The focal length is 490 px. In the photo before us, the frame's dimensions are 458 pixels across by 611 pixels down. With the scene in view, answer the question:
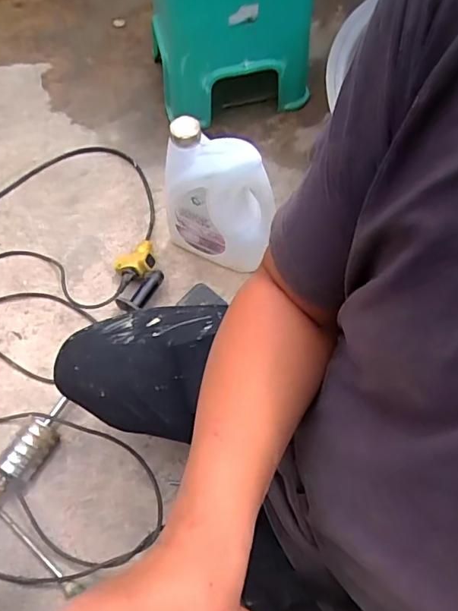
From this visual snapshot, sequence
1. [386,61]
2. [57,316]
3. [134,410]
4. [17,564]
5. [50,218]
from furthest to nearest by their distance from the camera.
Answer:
[50,218], [57,316], [17,564], [134,410], [386,61]

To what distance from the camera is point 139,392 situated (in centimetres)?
65.3

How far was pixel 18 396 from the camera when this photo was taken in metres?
0.96

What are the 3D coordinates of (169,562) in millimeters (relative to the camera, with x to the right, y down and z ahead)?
(-31, 135, 251)

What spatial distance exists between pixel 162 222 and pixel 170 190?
211mm

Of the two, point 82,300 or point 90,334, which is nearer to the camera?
point 90,334

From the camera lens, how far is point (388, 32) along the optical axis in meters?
0.25

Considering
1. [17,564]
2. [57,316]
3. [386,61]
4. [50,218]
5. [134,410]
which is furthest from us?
[50,218]

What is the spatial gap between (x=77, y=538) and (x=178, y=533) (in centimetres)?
66.1

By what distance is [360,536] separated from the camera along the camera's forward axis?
33.6 cm

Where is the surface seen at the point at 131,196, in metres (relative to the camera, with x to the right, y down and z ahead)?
(-0.238, -0.260, 1.208)

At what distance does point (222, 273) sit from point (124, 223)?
0.27 metres

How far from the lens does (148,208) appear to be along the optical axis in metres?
1.19

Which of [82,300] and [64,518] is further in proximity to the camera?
[82,300]

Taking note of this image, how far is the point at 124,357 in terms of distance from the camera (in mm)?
659

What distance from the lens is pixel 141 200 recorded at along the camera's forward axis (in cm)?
119.8

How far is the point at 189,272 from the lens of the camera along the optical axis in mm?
1090

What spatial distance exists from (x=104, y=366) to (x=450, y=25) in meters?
0.56

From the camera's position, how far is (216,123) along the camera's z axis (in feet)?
4.23

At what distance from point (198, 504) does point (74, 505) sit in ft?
2.22

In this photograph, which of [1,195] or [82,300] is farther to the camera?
[1,195]

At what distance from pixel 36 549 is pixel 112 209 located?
0.76 metres

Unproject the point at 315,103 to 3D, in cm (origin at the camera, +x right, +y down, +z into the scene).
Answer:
(22.2, -52.0, 133.0)
